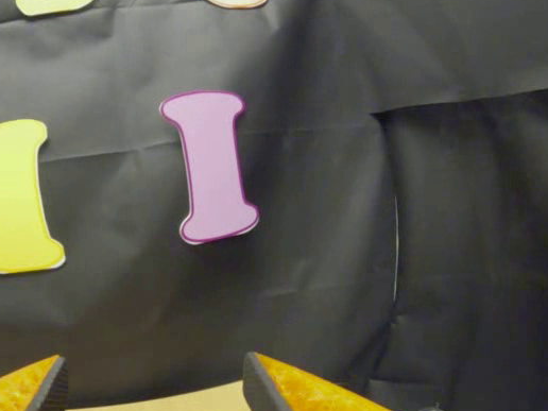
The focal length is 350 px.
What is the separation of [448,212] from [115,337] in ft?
2.410

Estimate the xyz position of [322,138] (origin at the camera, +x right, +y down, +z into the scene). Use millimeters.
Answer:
(109, -158, 714)

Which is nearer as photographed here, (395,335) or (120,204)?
(120,204)

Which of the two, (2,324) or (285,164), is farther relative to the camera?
(285,164)

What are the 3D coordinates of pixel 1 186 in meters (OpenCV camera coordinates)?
(-0.458, -0.045, 0.445)

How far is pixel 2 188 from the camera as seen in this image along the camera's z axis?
0.446 m

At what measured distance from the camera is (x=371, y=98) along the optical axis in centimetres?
76.3

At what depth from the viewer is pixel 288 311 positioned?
2.242 ft

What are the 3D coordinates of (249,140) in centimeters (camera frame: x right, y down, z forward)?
(-4.3, -13.9, 64.1)

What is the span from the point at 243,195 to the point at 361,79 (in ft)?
1.471

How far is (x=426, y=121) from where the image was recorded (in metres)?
0.698

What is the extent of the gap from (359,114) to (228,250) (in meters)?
0.459

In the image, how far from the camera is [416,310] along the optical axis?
724mm

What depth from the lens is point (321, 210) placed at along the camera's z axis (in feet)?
2.333

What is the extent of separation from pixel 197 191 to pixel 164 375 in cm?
42.0

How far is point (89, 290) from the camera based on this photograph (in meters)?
0.504

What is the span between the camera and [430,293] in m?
0.707

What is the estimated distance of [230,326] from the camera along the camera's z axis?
63.2cm

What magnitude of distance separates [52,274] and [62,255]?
44mm

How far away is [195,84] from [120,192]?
0.277 m

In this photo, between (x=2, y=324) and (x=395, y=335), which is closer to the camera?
(x=2, y=324)
